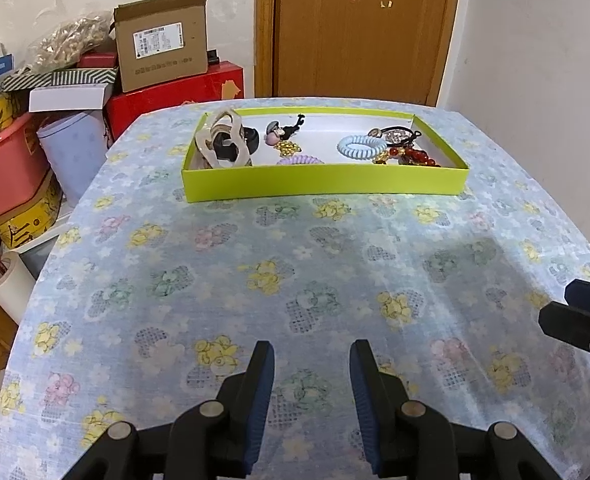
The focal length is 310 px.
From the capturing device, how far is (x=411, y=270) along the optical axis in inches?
8.65

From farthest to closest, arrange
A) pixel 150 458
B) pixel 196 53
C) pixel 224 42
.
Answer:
1. pixel 224 42
2. pixel 196 53
3. pixel 150 458

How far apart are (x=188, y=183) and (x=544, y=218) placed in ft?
1.29

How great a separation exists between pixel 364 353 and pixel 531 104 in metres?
1.42

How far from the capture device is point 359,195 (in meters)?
0.29

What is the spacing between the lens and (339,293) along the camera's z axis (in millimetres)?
203

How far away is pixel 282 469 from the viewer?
12.1 centimetres

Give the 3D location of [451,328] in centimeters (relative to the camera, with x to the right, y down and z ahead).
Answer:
(10.4, 5.7, 18.3)

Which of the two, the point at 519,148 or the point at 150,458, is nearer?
the point at 150,458

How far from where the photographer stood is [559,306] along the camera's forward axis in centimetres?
11.4

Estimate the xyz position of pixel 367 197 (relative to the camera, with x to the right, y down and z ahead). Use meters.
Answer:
(0.067, -0.041, 0.286)

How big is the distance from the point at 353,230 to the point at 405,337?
0.334 ft

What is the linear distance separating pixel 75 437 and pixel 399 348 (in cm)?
20.5

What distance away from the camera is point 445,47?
1.15 m

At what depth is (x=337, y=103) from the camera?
48.8 centimetres

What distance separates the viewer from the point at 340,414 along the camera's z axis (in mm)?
144

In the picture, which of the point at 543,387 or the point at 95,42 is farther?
the point at 95,42

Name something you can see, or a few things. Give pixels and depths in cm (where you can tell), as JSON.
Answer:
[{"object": "purple coil tie", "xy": [300, 160]}, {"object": "light blue coil hair tie", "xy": [358, 145]}, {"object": "wooden door", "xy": [360, 5], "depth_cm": 89.4}, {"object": "paper roll", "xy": [8, 282]}, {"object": "cardboard carton", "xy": [160, 41], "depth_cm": 64.6}, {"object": "pink bin", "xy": [2, 168]}]
